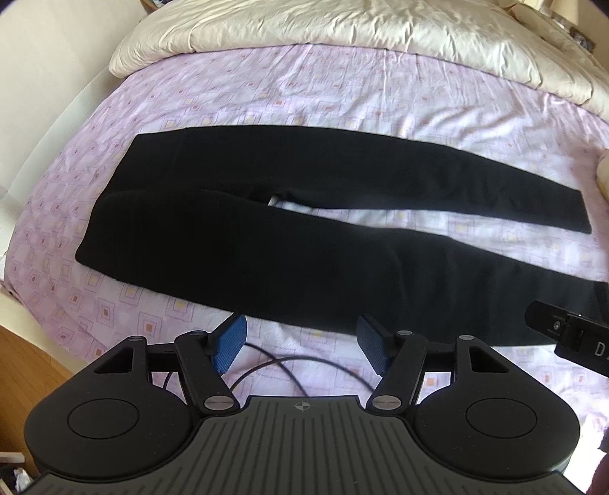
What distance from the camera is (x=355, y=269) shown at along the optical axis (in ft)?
1.05

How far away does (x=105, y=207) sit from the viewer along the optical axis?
38.6 centimetres

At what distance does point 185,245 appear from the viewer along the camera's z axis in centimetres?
34.8

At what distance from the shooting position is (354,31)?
515 mm

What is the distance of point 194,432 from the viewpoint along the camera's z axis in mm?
50

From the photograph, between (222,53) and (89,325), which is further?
(222,53)

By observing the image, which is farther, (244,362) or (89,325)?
(89,325)

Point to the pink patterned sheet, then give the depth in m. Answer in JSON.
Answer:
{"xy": [342, 88], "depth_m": 0.481}

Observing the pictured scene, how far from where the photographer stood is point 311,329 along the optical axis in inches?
12.21

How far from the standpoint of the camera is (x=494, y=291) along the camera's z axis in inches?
11.58

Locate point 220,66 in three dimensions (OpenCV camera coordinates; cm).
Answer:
(-20.6, -47.1, 57.8)

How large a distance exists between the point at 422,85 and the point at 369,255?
42.8 cm

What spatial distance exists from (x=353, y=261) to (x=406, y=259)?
0.208 ft

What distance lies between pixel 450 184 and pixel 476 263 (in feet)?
0.42

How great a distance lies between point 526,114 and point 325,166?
1.685ft

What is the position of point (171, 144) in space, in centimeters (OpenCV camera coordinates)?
(-23.6, -19.7, 44.2)

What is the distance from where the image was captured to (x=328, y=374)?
289 millimetres

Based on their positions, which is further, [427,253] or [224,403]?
[427,253]
